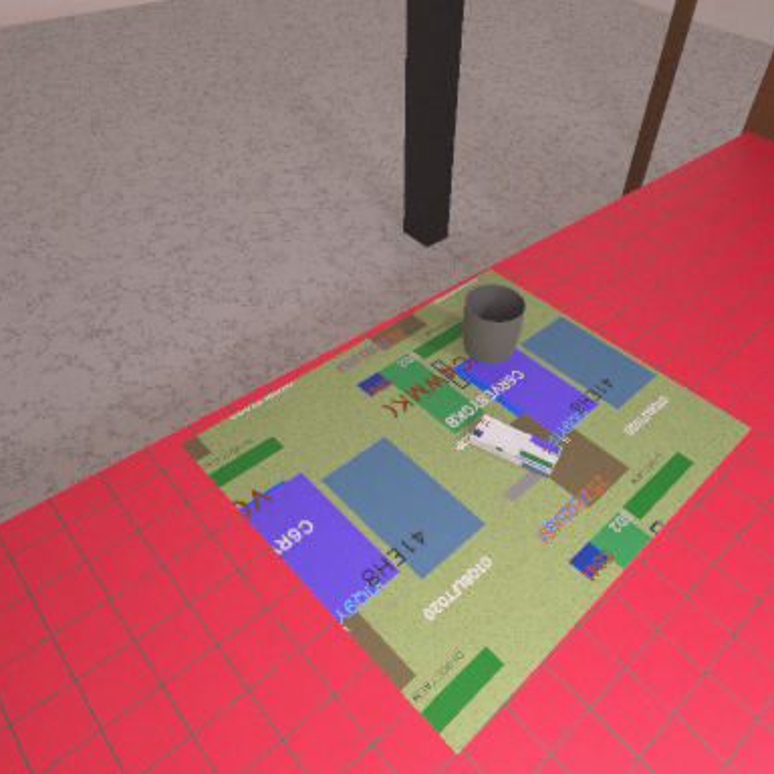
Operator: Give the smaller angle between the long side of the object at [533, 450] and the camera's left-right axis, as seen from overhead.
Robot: 32°
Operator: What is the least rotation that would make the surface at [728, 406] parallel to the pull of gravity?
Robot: 89°
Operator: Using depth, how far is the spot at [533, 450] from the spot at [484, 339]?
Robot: 16.4 centimeters
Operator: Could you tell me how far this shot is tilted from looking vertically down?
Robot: 44°
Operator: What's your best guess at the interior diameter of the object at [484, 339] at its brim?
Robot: 7.6 centimeters
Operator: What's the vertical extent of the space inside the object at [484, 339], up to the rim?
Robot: 6.8 centimeters
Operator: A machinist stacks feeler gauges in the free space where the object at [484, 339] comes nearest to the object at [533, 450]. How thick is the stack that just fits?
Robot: 10.1 centimeters
